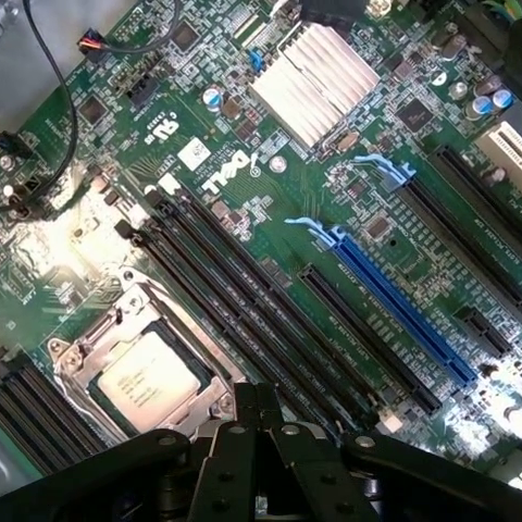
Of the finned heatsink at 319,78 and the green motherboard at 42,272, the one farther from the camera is the green motherboard.
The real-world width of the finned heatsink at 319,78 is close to 4.4 centimeters.
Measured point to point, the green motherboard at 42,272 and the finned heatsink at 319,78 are 16.5 centimeters apart.
